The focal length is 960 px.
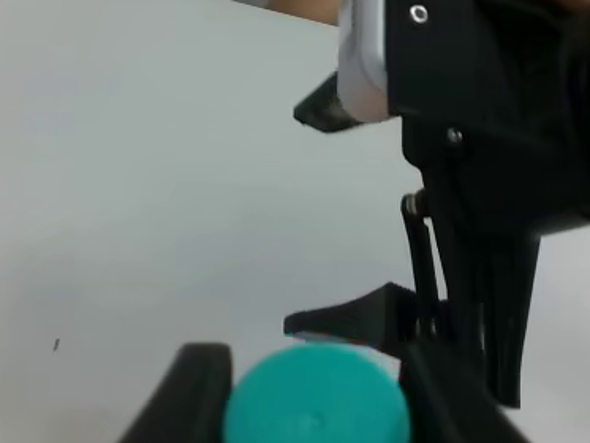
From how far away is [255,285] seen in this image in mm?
550

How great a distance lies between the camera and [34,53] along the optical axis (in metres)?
0.693

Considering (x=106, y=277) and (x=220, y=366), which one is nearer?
(x=220, y=366)

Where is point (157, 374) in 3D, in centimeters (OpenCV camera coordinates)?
(-7.2, 8.0, 50.8)

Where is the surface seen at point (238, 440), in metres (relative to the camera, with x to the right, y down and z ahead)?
(-0.006, 0.022, 0.099)

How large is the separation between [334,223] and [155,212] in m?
0.110

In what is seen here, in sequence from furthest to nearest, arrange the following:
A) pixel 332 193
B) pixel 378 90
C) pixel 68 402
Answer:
pixel 332 193
pixel 68 402
pixel 378 90

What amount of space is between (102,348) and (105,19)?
305mm

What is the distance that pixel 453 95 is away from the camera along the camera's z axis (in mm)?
243

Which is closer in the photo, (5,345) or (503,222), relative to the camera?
(503,222)

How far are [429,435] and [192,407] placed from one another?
0.025 metres

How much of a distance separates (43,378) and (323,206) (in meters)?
0.196

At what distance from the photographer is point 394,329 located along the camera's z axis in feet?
1.025

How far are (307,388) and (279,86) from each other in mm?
584

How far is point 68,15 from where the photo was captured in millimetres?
728

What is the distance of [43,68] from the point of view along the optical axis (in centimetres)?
68.0

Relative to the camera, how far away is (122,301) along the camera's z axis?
21.27 inches

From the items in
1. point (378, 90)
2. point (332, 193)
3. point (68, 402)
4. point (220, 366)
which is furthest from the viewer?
point (332, 193)

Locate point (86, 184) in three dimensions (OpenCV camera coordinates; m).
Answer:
(-0.131, -0.023, 0.602)

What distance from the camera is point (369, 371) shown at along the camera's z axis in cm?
10.6

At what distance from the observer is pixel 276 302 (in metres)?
0.542

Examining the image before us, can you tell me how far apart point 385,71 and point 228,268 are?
33.2cm
